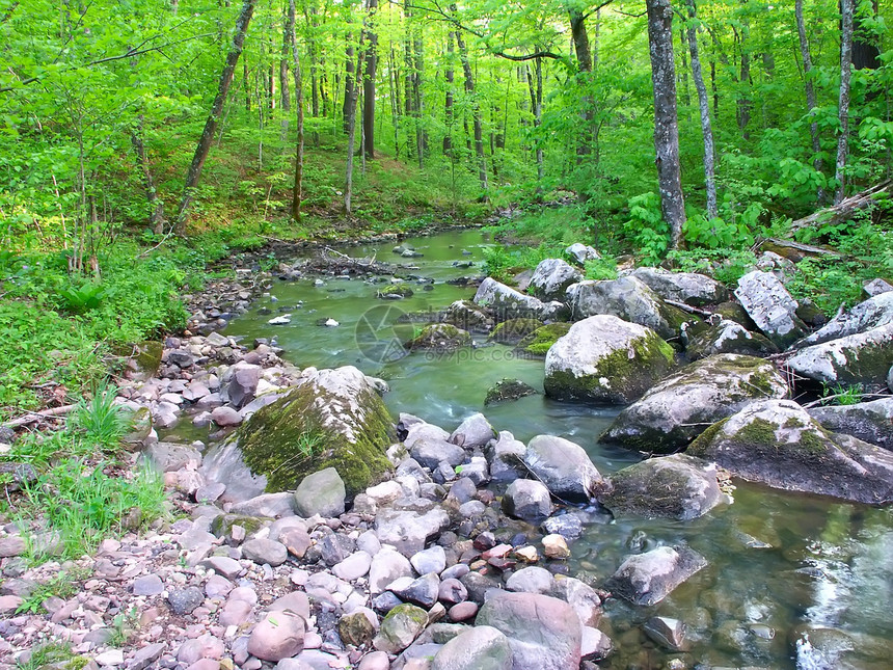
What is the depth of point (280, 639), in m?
2.754
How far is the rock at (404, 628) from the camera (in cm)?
302.5
